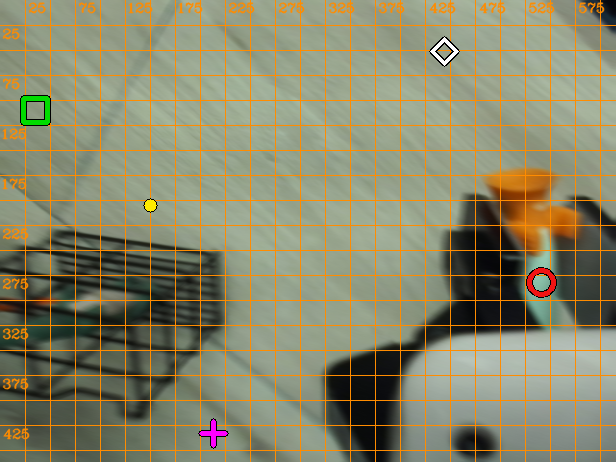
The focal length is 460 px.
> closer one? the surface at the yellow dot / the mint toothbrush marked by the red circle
mint toothbrush marked by the red circle
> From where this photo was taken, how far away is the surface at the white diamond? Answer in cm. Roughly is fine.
23
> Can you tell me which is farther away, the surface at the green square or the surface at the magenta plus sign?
surface at the magenta plus sign
